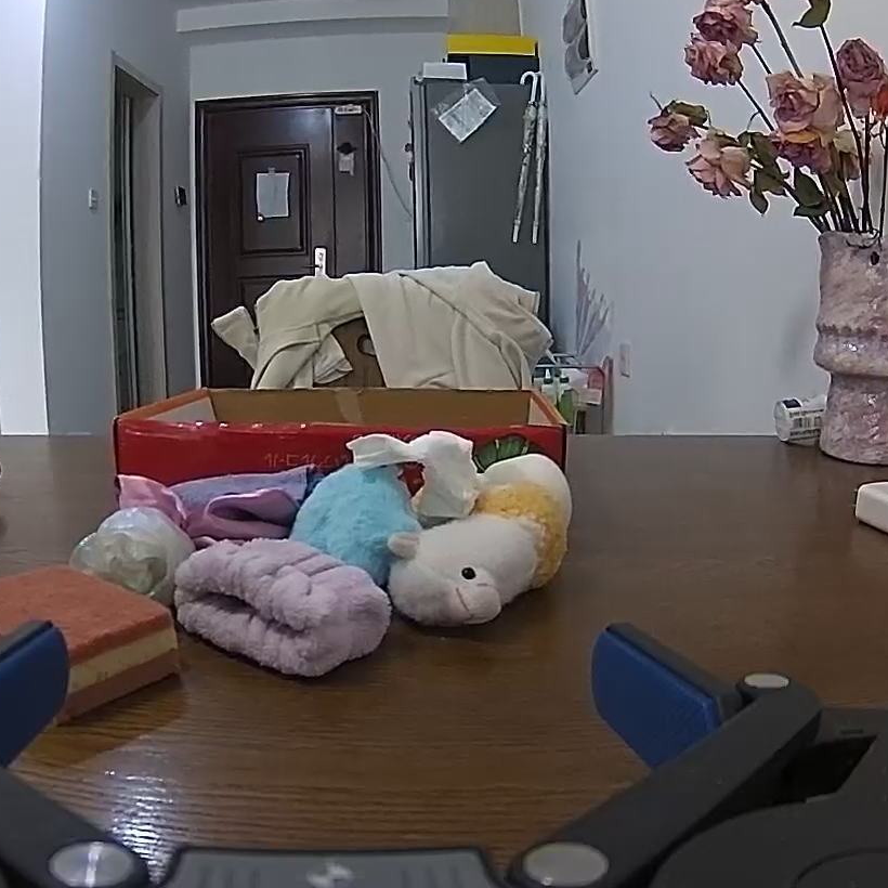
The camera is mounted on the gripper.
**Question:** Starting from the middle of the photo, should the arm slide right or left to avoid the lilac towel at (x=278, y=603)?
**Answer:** right

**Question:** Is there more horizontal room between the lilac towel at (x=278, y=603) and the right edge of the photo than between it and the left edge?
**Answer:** yes

